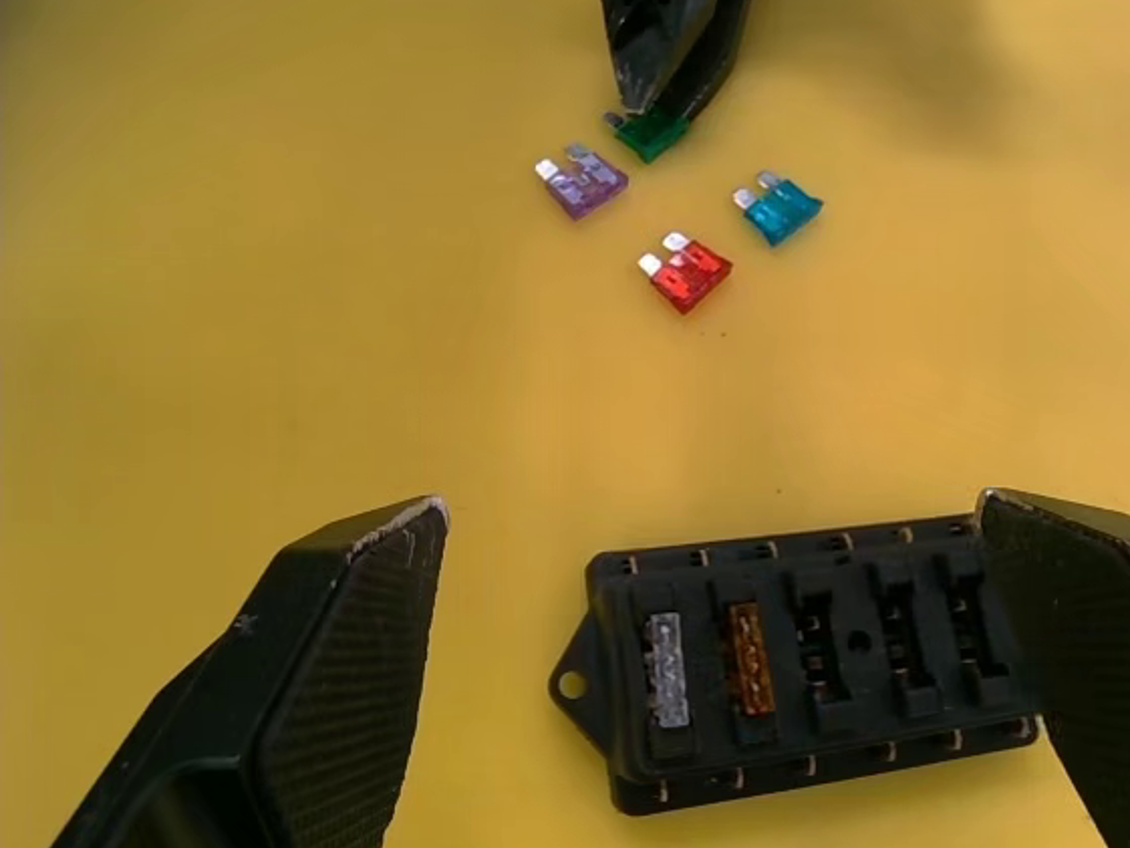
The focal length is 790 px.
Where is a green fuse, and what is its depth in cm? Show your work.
Position in the image: (651, 131)
Endpoints: (619, 138), (685, 132)
Size in the image = √((685 − 619)² + (138 − 132)²) = 66 px
Physical size ≈ 1.8 cm
Distance = focal length × physical size ÷ size in the image = 790 × 1.8 ÷ 66 = 21.5 cm
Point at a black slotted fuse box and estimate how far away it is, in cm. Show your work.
Position in the image: (732, 669)
Endpoints: (764, 539), (808, 784)
Size in the image = √((808 − 764)² + (784 − 539)²) = 249 px
Physical size ≈ 4.7 cm
Distance = focal length × physical size ÷ size in the image = 790 × 4.7 ÷ 249 = 14.9 cm
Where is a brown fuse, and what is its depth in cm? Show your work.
Position in the image: (746, 615)
Endpoints: (741, 602), (758, 715)
Size in the image = √((758 − 741)² + (715 − 602)²) = 114 px
Physical size ≈ 2.0 cm
Distance = focal length × physical size ÷ size in the image = 790 × 2.0 ÷ 114 = 13.9 cm
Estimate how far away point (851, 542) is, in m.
0.162
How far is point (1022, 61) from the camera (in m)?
0.232
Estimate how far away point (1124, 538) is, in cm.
7.5
